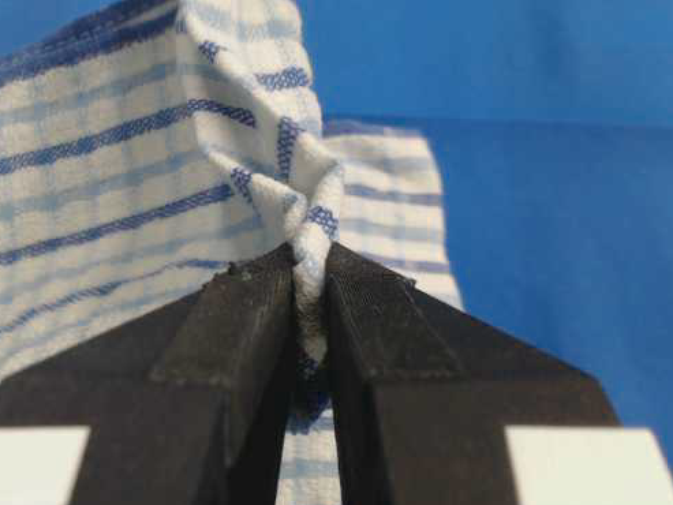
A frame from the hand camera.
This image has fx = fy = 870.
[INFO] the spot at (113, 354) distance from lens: 9.9 cm
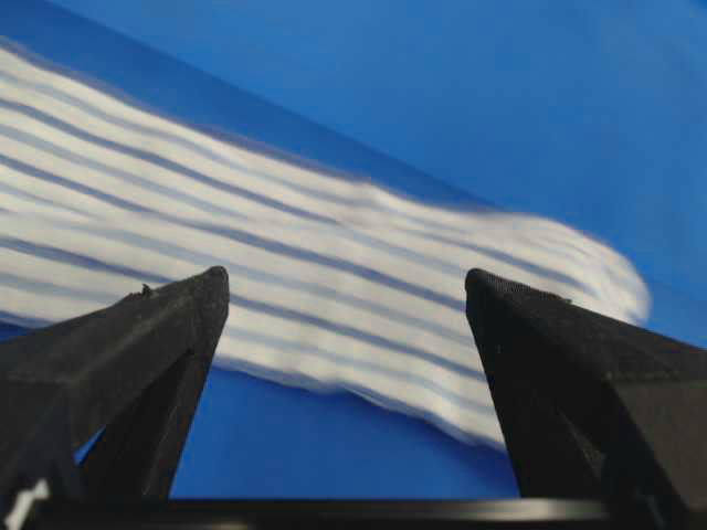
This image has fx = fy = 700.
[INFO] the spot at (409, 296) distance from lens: 31.9 cm
